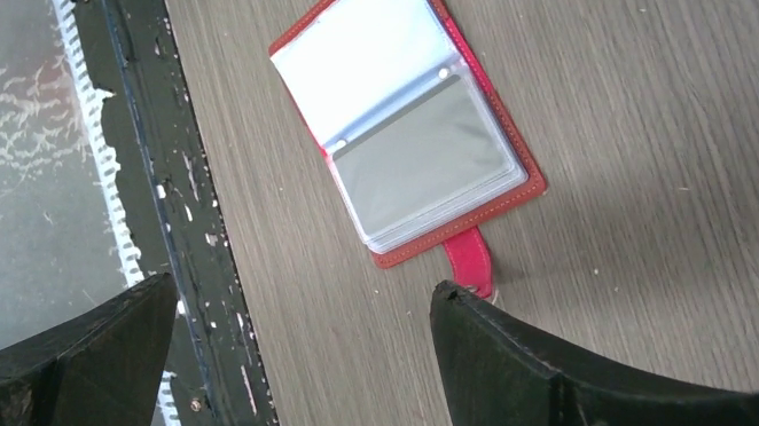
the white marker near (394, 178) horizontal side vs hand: Not found.
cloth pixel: No cloth in this image.
